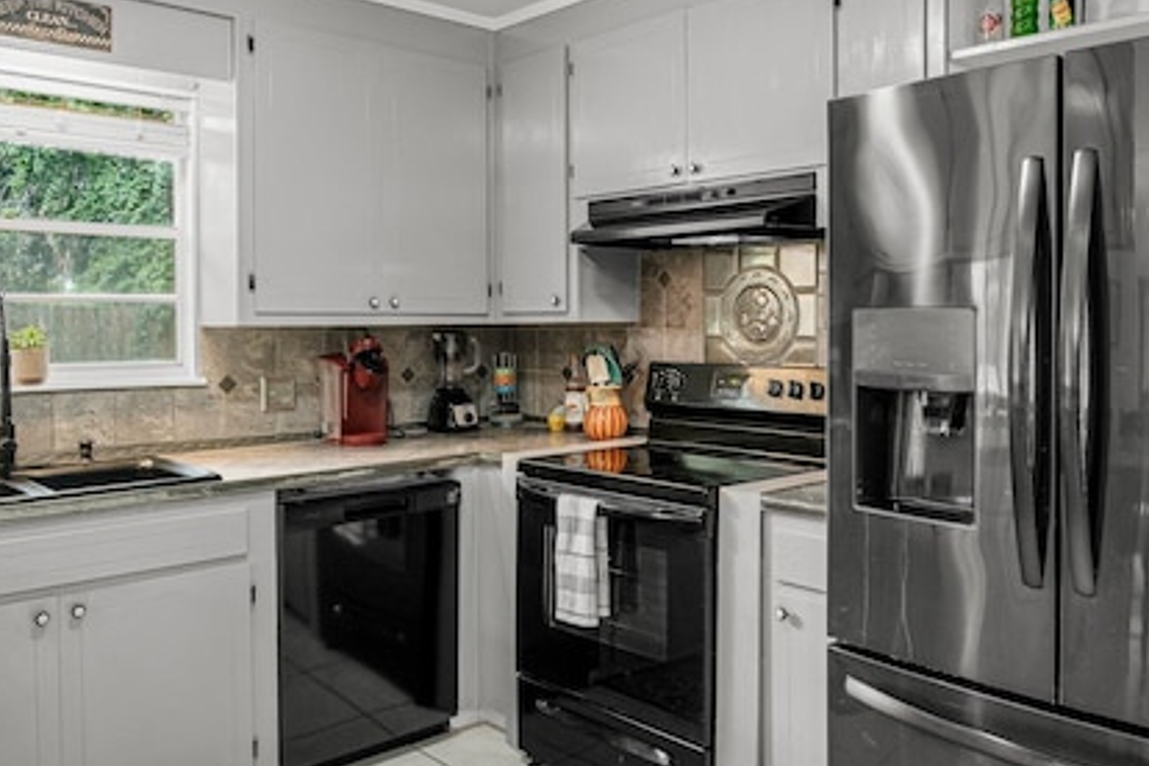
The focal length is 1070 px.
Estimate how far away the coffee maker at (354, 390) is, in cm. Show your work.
Opposite edges: (364, 334), (370, 446)
Actual size ≈ 36.0 cm
Size in pixels = √((370 − 364)² + (446 − 334)²) = 112 px
Depth = focal length × actual size / size in pixels = 1070 × 36.0 / 112 = 343.9 cm
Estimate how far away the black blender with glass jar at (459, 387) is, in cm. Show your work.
Opposite edges: (458, 330), (454, 432)
Actual size ≈ 37.6 cm
Size in pixels = √((458 − 454)² + (432 − 330)²) = 102 px
Depth = focal length × actual size / size in pixels = 1070 × 37.6 / 102 = 394.4 cm
